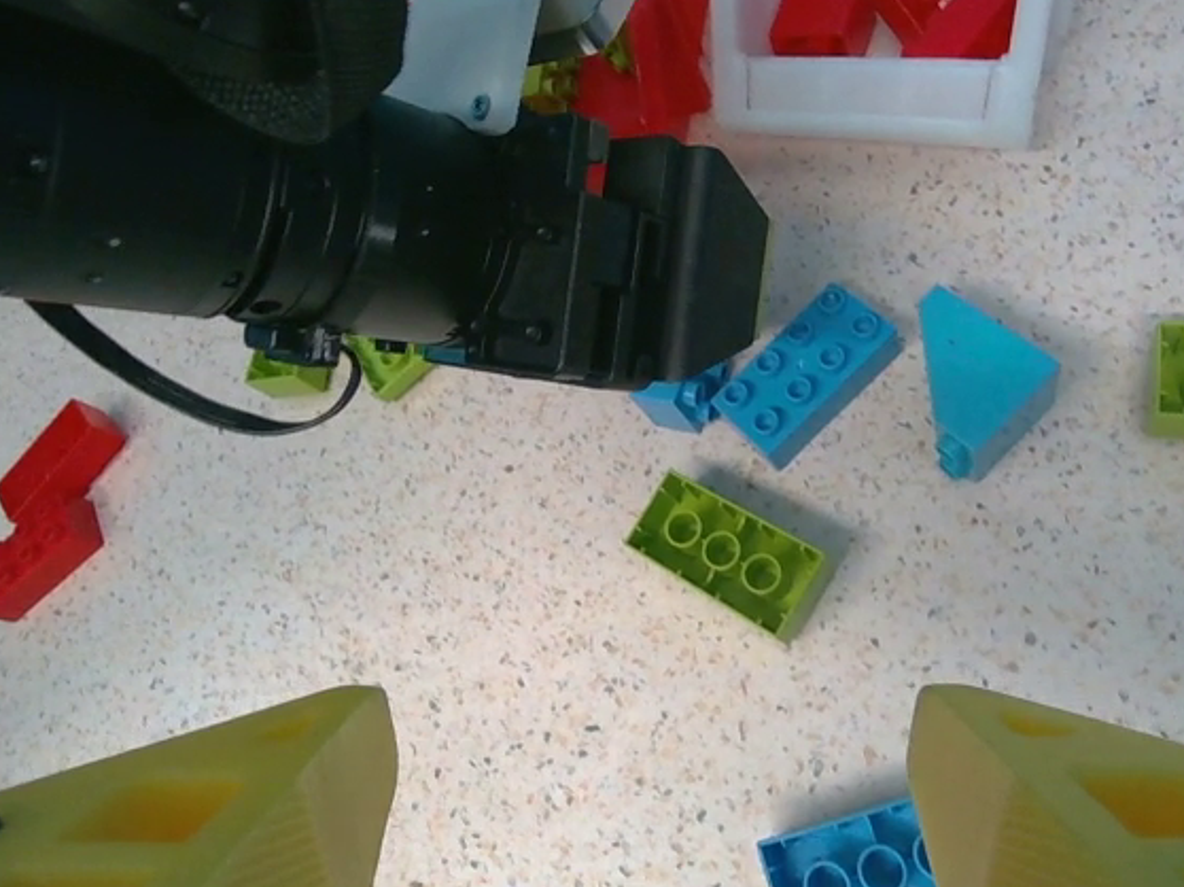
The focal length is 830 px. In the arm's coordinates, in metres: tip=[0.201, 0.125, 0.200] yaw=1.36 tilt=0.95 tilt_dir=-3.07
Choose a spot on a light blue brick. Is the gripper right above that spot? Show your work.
Light blue brick: at (858, 883)
Spot straight below the gripper: (874, 773)
Gap right in the image ≈ -0.005 m
Gap up in the image ≈ -0.029 m
Image right, in the arm's axes = (cos(yaw), sin(yaw)) = (cos(1.36), sin(1.36)) = (0.209, 0.978)
Image up, in the arm's axes = (-sin(yaw), cos(yaw)) = (-0.978, 0.209)
Move = gap right × image right + gap up × image up = -0.005 × (0.209, 0.978) + (-0.029) × (-0.978, 0.209) = (0.027, -0.011) m
Goal = tip + move = (0.201, 0.125) + (0.027, -0.011) = (0.228, 0.114) m
Length of the move = √(0.027² + (-0.011)²) = 0.029 m
Lined up (within 0.02 m)? 0.029 ≥ 0.02, so no
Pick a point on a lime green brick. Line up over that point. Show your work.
Lime green brick: at (730, 552)
Spot straight below the gripper: (874, 773)
Gap right in the image ≈ -0.038 m
Gap up in the image ≈ 0.072 m
Image right, in the arm's axes = (cos(yaw), sin(yaw)) = (cos(1.36), sin(1.36)) = (0.209, 0.978)
Image up, in the arm's axes = (-sin(yaw), cos(yaw)) = (-0.978, 0.209)
Move = gap right × image right + gap up × image up = -0.038 × (0.209, 0.978) + 0.072 × (-0.978, 0.209) = (-0.078, -0.022) m
Goal = tip + move = (0.201, 0.125) + (-0.078, -0.022) = (0.123, 0.103) m
Length of the move = √((-0.078)² + (-0.022)²) = 0.081 m
Lined up already (within 0.02 m)? 0.081 ≥ 0.02, so no
